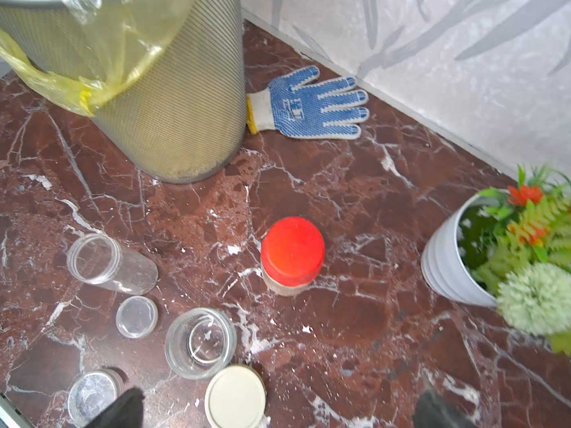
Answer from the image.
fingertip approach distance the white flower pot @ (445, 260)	23.1 cm
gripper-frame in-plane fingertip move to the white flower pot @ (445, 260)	20.3 cm to the right, 7.8 cm down
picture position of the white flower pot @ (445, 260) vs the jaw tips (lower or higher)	higher
